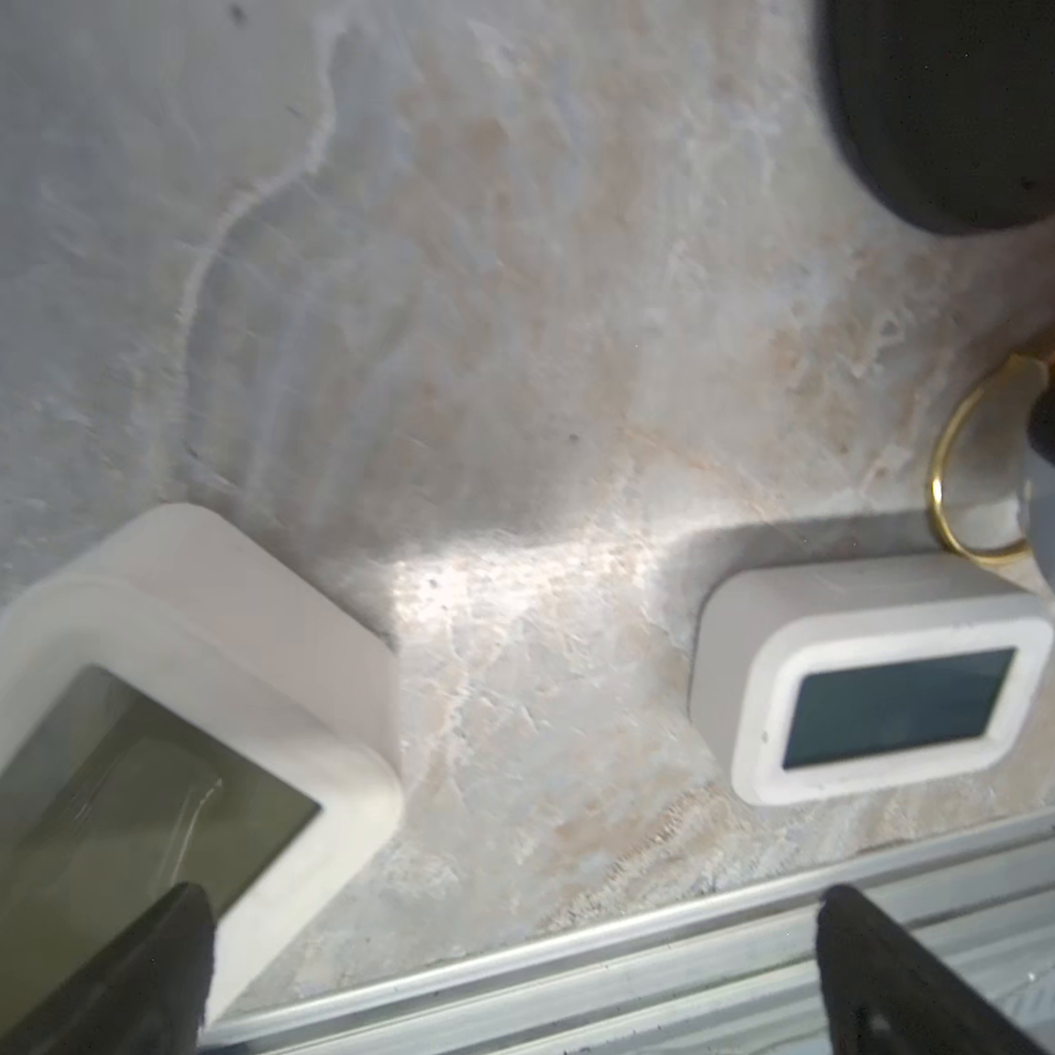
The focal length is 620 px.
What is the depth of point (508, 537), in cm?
15.1
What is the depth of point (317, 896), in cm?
11.8
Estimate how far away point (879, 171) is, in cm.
13.0
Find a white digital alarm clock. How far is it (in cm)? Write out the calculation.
Position in the image: (866, 670)
Opposite edges: (690, 694), (1047, 660)
Span in pixels = sqrt((1047 - 690)^2 + (694 - 660)^2) = 359 px
Actual span ≈ 9.3 cm
Depth = focal length * actual span / span in pixels = 620 * 9.3 / 359 = 16.1 cm
